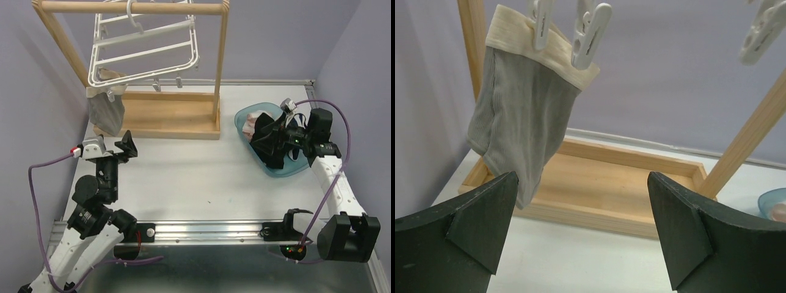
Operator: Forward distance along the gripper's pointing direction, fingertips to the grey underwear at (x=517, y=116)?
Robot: 4 in.
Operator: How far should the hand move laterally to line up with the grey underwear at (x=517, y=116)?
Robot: Left by 3 in.
